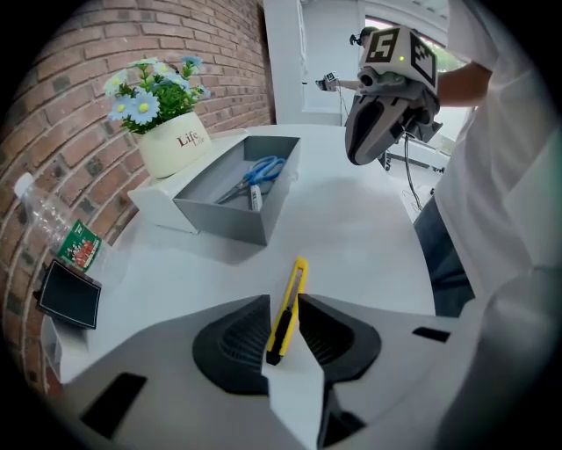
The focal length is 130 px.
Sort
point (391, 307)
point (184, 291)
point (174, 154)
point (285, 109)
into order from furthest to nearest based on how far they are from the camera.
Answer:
point (285, 109) → point (174, 154) → point (184, 291) → point (391, 307)

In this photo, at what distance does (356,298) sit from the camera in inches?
4.73

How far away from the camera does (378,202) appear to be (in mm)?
212

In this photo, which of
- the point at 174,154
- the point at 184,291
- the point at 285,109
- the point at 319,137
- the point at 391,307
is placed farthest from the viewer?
the point at 285,109

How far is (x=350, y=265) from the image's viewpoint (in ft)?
0.479

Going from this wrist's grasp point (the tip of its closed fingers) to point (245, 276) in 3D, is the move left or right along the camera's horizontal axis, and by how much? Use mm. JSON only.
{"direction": "left", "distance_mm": 53}

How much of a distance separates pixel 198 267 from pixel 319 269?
158mm

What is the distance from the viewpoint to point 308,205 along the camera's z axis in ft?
0.728

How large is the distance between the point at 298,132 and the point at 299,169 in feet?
1.233

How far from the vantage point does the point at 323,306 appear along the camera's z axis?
0.082m

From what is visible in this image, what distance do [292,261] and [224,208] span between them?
0.327ft

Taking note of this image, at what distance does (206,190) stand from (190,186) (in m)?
0.045

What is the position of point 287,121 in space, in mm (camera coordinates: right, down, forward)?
(45, -979, 1044)

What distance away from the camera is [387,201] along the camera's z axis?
212 mm

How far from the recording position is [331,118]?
3.166ft

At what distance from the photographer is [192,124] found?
171 millimetres

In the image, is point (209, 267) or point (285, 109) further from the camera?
point (285, 109)

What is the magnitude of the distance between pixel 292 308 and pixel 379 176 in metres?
0.341

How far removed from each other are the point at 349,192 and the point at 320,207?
3.09 inches

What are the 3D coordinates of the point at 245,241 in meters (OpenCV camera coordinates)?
(-0.051, 0.020, 0.178)

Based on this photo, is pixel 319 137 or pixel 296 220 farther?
pixel 319 137

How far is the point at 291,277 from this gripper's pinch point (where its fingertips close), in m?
0.033

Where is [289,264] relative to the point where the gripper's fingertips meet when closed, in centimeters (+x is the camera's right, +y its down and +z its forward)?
(0.0, -0.7, 4.7)

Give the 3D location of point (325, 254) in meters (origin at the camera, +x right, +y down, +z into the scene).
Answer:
(0.053, 0.034, 0.161)

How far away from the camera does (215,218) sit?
15.1 cm

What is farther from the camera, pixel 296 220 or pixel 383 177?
pixel 383 177

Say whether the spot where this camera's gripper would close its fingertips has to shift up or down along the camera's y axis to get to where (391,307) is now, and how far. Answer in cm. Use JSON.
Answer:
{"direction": "down", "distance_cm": 3.3}
